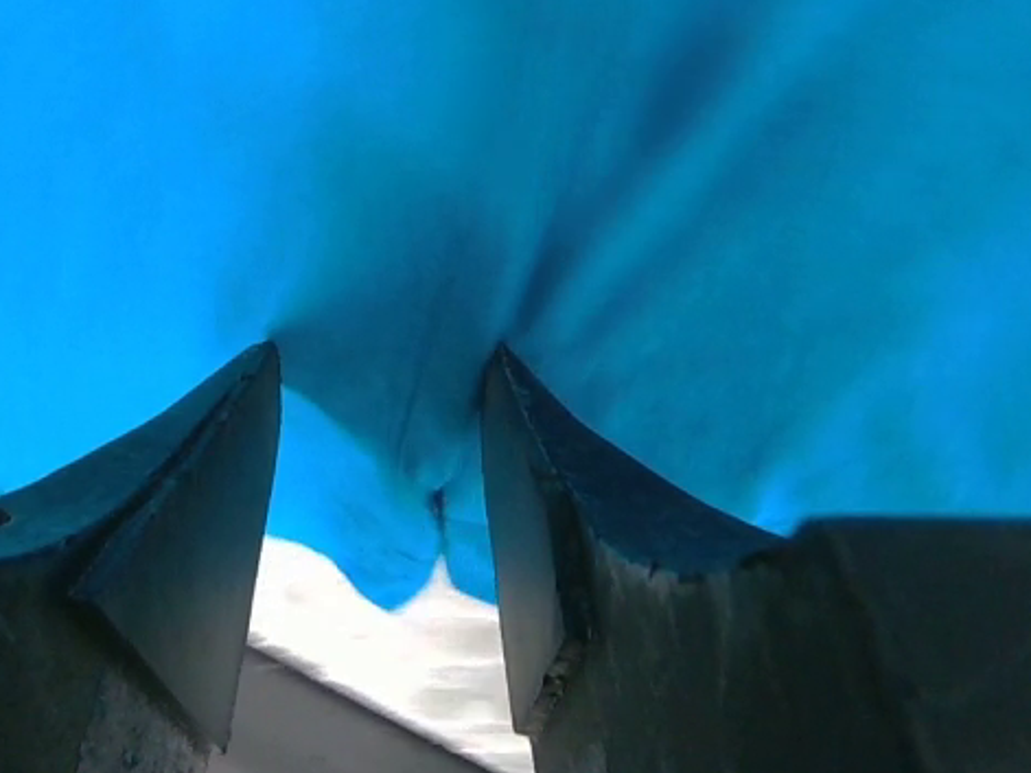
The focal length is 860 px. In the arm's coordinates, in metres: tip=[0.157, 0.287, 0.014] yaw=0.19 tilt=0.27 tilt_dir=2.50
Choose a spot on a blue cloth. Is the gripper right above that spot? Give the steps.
Blue cloth: at (655, 64)
Spot straight below the gripper: (382, 346)
Offset right in the picture ≈ 0.038 m
Offset up in the picture ≈ 0.054 m
Picture right, in the arm's axes = (cos(yaw), sin(yaw)) = (cos(0.19), sin(0.19)) = (0.982, 0.189)
Picture up, in the arm's axes = (-sin(yaw), cos(yaw)) = (-0.189, 0.982)
Move = offset right · picture right + offset up · picture up = 0.038 · (0.982, 0.189) + 0.054 · (-0.189, 0.982) = (0.027, 0.060) m
New position = tip + move = (0.157, 0.287) + (0.027, 0.060) = (0.184, 0.347) m
Length of the move = √(0.027² + 0.060²) = 0.066 m
Lined up (within 0.02 m)? 0.066 ≥ 0.02, so no
